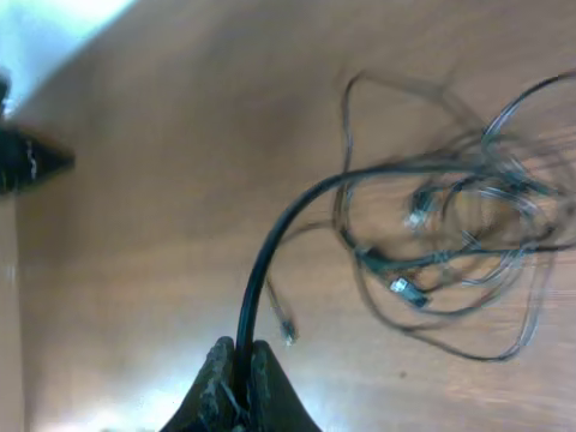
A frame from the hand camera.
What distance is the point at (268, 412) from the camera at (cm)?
6.0 cm
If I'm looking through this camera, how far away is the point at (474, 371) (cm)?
33.9 cm
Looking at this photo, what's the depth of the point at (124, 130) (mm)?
638 mm
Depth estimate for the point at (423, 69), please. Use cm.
36.7 cm
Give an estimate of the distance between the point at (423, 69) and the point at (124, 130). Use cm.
48.5 cm
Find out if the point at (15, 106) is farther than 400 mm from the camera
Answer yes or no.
yes
